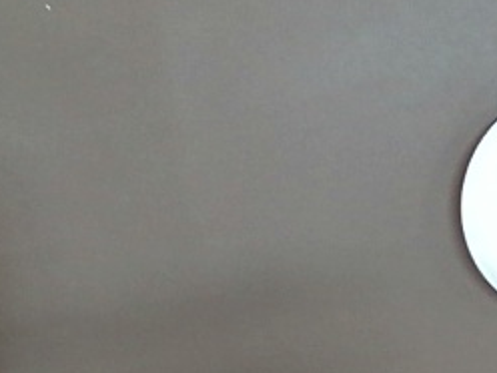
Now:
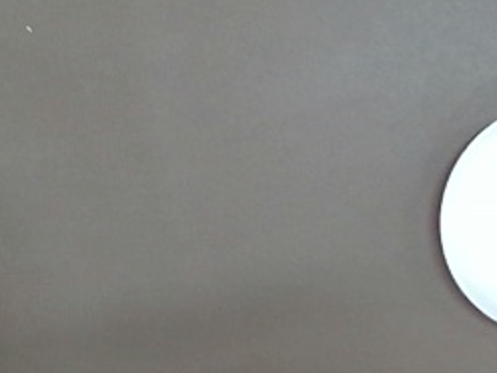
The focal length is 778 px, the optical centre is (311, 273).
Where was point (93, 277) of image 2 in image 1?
[111, 258]
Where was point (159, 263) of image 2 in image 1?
[178, 245]
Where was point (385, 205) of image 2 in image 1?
[406, 187]
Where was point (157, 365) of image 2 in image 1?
[175, 348]
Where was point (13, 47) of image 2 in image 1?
[31, 25]
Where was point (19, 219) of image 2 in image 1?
[36, 199]
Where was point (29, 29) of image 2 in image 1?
[48, 7]
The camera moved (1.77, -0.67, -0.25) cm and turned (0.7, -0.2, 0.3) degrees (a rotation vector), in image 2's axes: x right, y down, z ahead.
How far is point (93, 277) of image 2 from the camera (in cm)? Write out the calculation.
Same point in image 1: (111, 258)
Lens distortion: small
Corrected for the turn = (111, 258) rotated by (-0.7, 0.2, -0.3) degrees = (114, 269)
Disparity in x = 114 - 93 = 21 px
Pixels from centre = 114 - 311 = -197 px
Depth = (focal length · move right - pixels from centre · move ahead) / disparity = (778 · 1.77 - (-197) · (-0.25)) / 21 = (1377.06 - 49.25) / 21 = 1327.81 / 21 = 63.2 cm
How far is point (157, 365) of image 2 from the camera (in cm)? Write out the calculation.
Same point in image 1: (175, 348)
Lens distortion: small
Corrected for the turn = (175, 348) rotated by (-0.7, 0.2, -0.3) degrees = (178, 358)
Disparity in x = 178 - 157 = 21 px
Pixels from centre = 178 - 311 = -133 px
Depth = (focal length · move right - pixels from centre · move ahead) / disparity = (778 · 1.77 - (-133) · (-0.25)) / 21 = (1377.06 - 33.25) / 21 = 1343.81 / 21 = 64.0 cm
